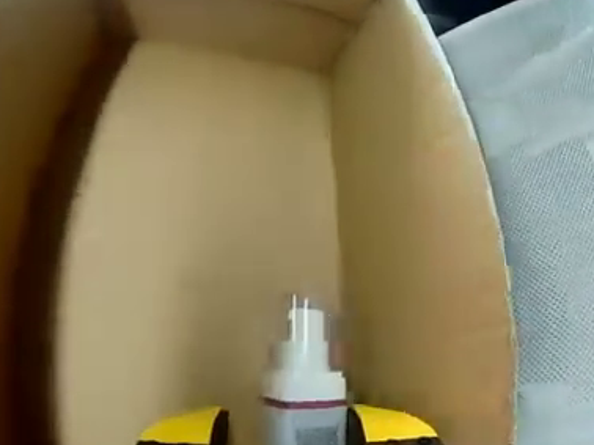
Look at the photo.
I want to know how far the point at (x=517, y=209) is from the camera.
The point at (x=517, y=209) has a depth from the camera of 248 mm.
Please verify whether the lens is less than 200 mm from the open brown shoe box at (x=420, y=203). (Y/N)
Y
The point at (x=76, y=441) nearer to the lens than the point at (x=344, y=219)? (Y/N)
Y
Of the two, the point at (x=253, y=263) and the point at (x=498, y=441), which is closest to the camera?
Comparing how far the point at (x=253, y=263) and the point at (x=498, y=441) are from the camera, the nearer is the point at (x=498, y=441).
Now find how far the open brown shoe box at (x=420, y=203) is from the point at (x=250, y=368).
distance from the point at (x=250, y=368) to the open brown shoe box at (x=420, y=203) is roughly 91 mm
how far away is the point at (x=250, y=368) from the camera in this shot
The range from the camera to the point at (x=250, y=368) is 123 mm.
